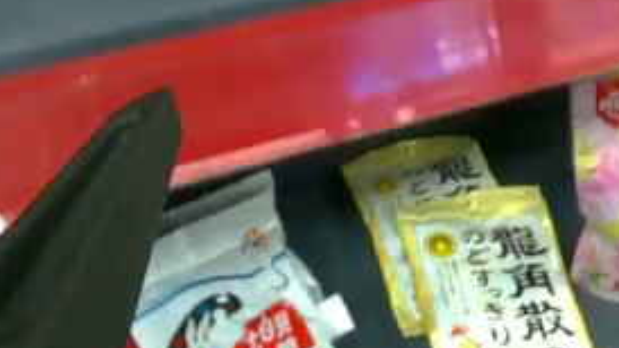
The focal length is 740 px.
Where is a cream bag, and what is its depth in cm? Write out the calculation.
Position in the image: (511, 303)
Edges: (423, 311), (567, 282)
Size in the image = sqrt((567 - 423)^2 + (311 - 282)^2) = 147 px
True size ≈ 12.0 cm
Depth = focal length * true size / size in the image = 740 * 12.0 / 147 = 60.4 cm
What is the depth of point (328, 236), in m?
0.65
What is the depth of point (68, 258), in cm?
9.2
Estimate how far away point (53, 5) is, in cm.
21.0
